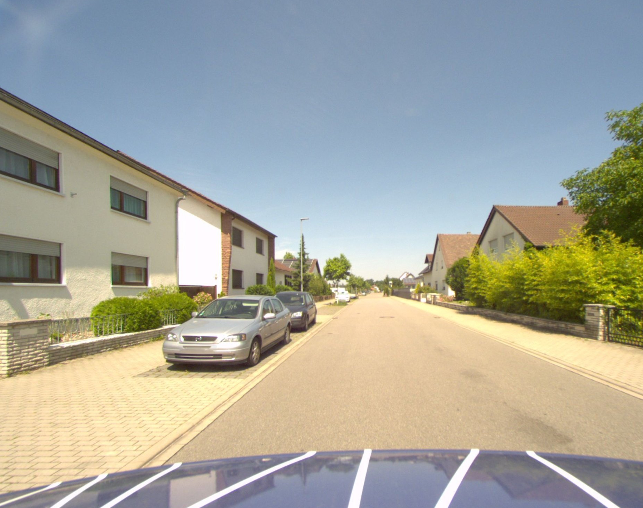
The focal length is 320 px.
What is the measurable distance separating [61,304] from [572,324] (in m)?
16.2

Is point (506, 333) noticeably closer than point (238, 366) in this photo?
No

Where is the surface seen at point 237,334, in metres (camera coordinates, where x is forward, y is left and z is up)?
(6.40, 1.60, -1.62)

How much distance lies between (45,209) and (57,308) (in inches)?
115

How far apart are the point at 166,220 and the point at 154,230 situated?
3.12 ft

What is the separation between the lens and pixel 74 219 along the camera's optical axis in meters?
11.7

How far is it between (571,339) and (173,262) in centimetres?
1673

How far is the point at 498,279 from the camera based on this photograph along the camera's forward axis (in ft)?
46.6

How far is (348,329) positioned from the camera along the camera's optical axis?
13.1 metres

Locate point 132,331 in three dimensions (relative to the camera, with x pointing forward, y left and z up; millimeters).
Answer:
(9217, 4973, -2156)

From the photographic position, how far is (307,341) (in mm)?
10493

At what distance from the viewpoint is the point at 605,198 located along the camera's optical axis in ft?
45.5

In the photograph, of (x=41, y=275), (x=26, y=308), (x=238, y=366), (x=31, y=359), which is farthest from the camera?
(x=41, y=275)

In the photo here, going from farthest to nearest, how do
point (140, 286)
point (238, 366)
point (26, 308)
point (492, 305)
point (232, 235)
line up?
point (232, 235) → point (492, 305) → point (140, 286) → point (26, 308) → point (238, 366)

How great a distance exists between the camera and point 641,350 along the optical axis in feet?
20.7

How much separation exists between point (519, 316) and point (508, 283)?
4.98ft

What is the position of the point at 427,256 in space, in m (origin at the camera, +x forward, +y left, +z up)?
(49.72, -17.48, -0.50)

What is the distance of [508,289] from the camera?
12.1m

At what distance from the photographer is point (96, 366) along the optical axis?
750 centimetres

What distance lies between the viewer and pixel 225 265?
21.1m

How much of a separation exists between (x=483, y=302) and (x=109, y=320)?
16.5 metres

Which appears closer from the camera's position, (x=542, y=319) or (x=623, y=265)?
(x=623, y=265)
